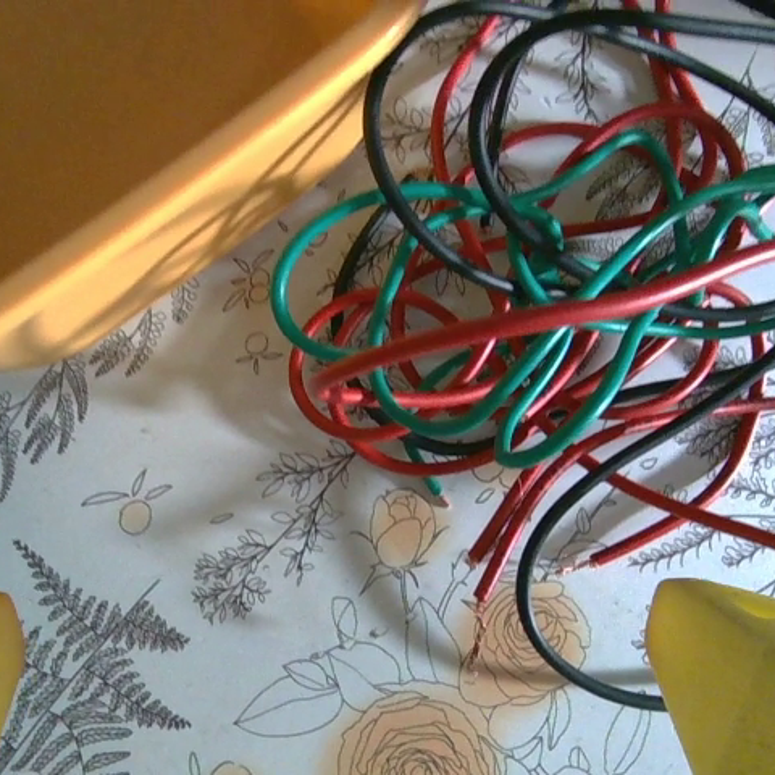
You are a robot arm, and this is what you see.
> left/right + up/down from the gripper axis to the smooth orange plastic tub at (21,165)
0.080 m left / 0.053 m up
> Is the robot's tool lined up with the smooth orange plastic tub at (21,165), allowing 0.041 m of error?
no
